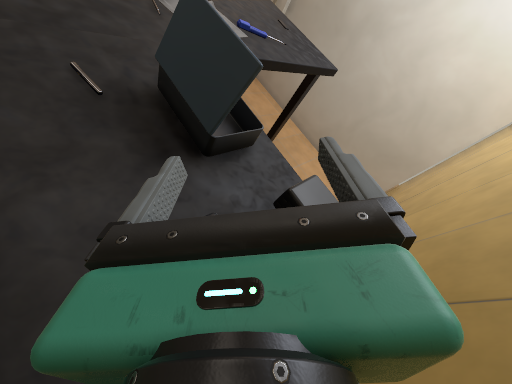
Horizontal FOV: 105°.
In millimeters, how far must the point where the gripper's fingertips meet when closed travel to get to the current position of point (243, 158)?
218

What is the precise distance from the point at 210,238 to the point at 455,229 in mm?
764

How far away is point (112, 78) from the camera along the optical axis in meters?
0.334

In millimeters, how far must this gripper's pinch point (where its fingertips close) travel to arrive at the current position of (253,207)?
174

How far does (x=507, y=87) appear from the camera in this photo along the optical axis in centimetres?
107.9

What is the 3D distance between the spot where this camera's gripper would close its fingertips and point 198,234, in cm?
9.9

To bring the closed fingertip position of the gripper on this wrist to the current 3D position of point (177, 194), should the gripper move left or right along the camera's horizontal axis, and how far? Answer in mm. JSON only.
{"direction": "left", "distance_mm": 54}

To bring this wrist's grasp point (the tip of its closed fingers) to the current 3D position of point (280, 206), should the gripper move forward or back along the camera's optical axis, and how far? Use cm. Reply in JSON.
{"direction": "forward", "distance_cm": 13.8}

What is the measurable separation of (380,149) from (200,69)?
1.714 m

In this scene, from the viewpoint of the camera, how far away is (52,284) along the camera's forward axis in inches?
7.10

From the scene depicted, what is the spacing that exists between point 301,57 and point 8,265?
1036 millimetres

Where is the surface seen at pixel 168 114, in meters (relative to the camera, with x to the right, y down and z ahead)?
(-0.154, -0.137, 0.349)

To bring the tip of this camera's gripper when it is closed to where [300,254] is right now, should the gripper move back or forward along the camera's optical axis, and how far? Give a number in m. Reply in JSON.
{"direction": "back", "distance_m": 0.100}

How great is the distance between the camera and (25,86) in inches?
10.31

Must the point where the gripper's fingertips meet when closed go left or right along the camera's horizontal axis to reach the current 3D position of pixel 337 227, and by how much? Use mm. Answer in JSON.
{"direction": "right", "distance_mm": 34}

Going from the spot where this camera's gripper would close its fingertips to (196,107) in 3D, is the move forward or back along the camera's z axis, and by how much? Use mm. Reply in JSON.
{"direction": "forward", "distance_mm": 130}

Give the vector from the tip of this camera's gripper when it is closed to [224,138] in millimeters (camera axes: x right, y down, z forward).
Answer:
(-45, -57, 153)

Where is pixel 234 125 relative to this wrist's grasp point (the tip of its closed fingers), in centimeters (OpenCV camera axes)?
(-3.9, -11.0, 24.8)

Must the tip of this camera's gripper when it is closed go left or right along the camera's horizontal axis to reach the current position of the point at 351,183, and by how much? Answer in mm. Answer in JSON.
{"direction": "right", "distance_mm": 56}

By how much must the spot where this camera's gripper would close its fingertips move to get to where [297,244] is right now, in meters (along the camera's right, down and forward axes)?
(0.019, 0.046, -0.097)
